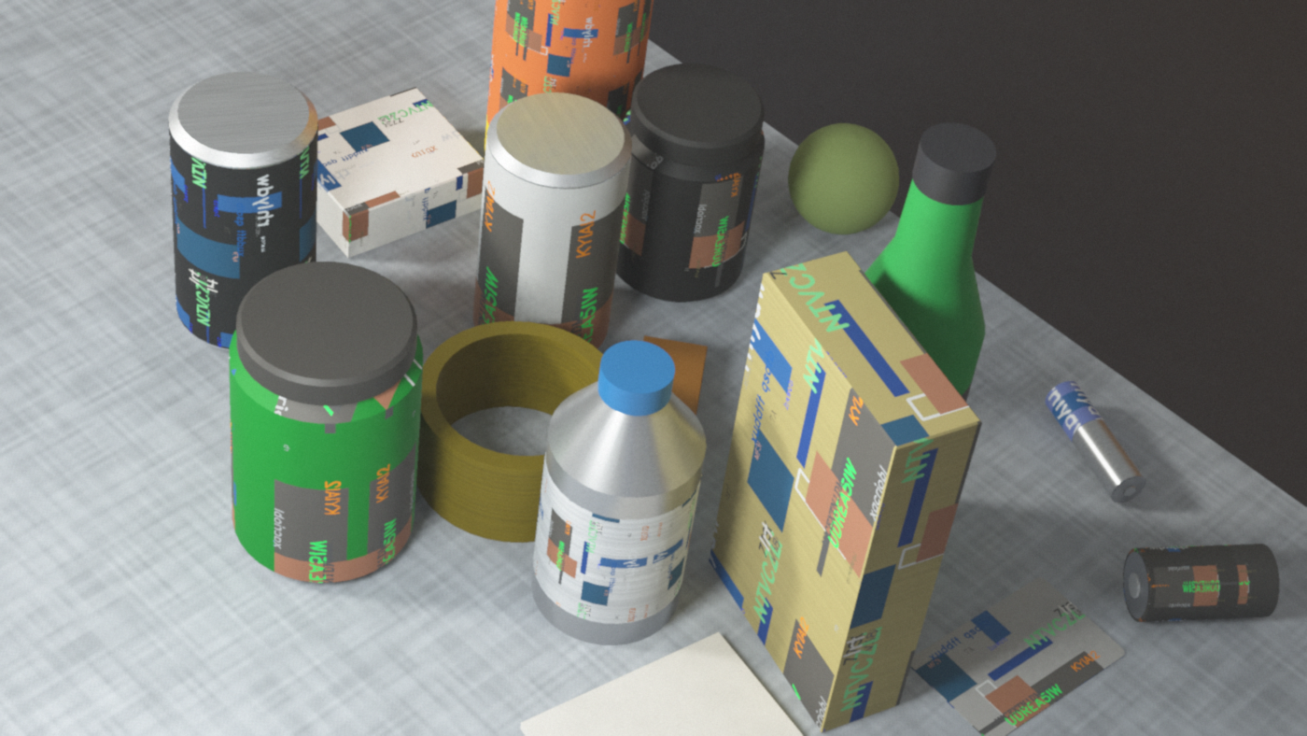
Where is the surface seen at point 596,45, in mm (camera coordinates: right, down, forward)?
(-27, -153, 1154)

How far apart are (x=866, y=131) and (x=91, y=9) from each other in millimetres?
429

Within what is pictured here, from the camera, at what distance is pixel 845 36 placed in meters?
2.425

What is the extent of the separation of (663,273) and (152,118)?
288mm

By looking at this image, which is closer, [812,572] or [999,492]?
[812,572]

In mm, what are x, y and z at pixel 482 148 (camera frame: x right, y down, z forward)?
(-90, -115, 1273)

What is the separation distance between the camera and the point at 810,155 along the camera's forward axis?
48.15 inches

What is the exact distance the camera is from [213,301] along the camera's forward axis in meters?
1.122

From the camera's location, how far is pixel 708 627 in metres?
1.060

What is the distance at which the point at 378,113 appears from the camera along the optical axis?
4.068 ft

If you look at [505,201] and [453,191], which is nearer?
[505,201]

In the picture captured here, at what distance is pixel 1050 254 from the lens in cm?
222.4

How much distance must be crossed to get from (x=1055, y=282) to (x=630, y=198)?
3.592 feet

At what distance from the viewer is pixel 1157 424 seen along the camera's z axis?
1.181 m

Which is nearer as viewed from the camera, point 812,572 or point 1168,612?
point 812,572

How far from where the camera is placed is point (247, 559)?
3.474 feet

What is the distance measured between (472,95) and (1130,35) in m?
1.329
